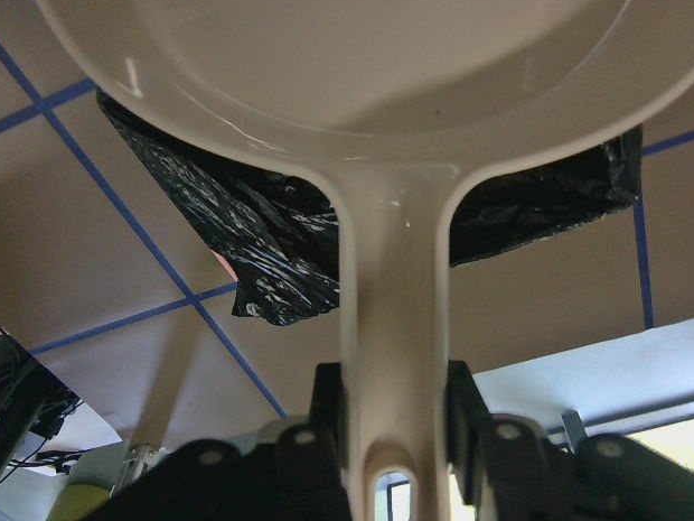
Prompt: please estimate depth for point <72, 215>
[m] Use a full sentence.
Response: Point <72, 215> has a depth from the camera of 0.528 m.

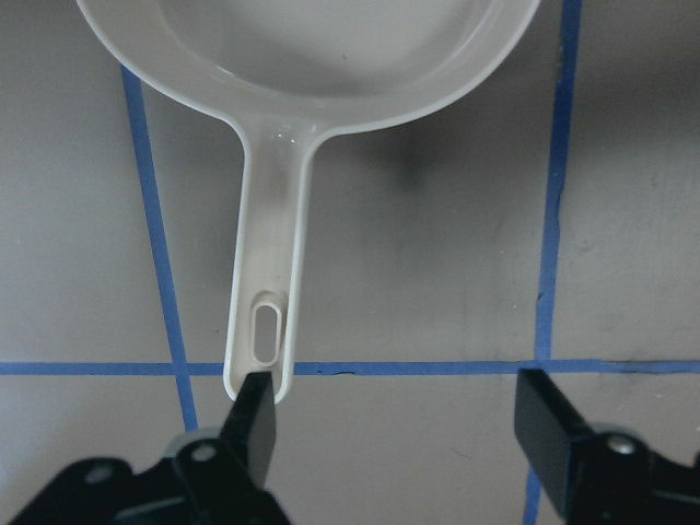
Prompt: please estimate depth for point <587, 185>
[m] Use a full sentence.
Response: Point <587, 185> has a depth from the camera of 0.291 m.

